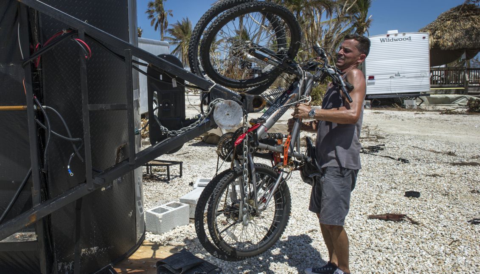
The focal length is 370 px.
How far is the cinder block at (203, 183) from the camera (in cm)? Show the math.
Edges: (194, 186), (211, 179)
True size ≈ 28.4 cm
Size in the image = √((211 − 194)² + (186 − 179)²) = 18 px
Depth = focal length × true size ÷ size in the image = 370 × 28.4 ÷ 18 = 583.8 cm
